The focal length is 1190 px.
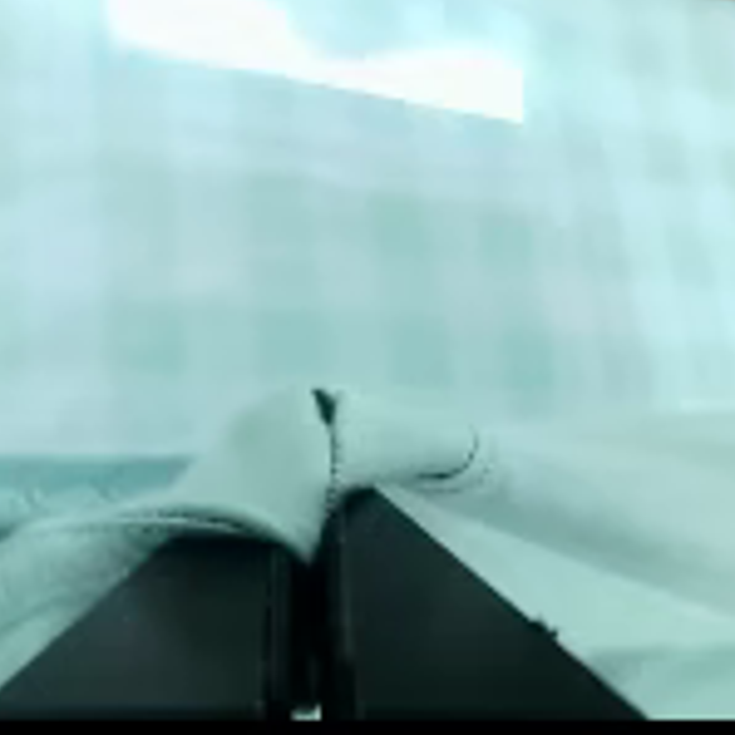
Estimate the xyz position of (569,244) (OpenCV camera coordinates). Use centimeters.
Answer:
(12.1, -7.4, 71.5)

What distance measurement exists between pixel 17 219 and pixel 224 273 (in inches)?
4.05

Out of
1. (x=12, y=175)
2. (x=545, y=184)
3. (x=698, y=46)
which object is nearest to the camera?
(x=12, y=175)

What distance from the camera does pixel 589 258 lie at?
2.360ft

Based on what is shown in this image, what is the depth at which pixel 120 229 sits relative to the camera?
1.824 feet

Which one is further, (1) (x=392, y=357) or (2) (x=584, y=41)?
(2) (x=584, y=41)

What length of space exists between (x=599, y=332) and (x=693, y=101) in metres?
0.228

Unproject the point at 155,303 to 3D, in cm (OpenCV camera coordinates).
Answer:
(-9.9, -3.0, 55.2)

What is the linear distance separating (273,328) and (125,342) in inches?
3.10

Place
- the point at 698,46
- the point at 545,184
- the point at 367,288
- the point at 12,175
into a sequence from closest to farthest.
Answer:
the point at 12,175
the point at 367,288
the point at 545,184
the point at 698,46

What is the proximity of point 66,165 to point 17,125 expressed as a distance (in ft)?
0.095

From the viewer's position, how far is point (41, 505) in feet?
1.603

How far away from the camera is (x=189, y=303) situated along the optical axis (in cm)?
56.1

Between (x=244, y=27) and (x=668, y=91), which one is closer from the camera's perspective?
(x=244, y=27)

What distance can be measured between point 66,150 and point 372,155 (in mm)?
178

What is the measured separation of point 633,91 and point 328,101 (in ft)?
0.821

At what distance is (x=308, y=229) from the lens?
61.5 centimetres

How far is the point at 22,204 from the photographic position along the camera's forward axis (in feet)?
1.751

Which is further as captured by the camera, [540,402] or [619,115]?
[619,115]

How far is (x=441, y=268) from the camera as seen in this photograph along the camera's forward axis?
654 millimetres

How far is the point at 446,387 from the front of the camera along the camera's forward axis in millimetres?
627

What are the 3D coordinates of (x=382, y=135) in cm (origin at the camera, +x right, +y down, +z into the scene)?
(0.8, -13.1, 66.7)

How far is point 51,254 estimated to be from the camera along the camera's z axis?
20.95 inches
